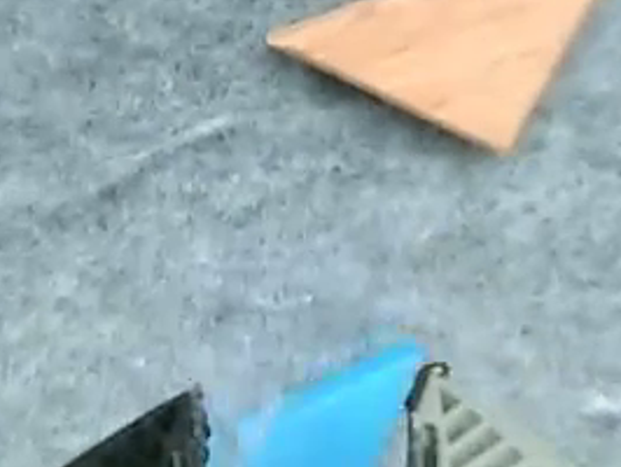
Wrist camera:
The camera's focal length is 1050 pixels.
Can you tell how far the spot at pixel (500,370) is from the camera? Round it.
Answer: 16 centimetres
Distance of the spot at pixel (594,346) from the lens? Round it.
Answer: 16 centimetres
Check if the spot at pixel (535,407) is closer to camera than the spot at pixel (257,19). (Y/N)
Answer: N
i need the depth for the spot at pixel (178,265)
Round it.
Answer: 15 centimetres
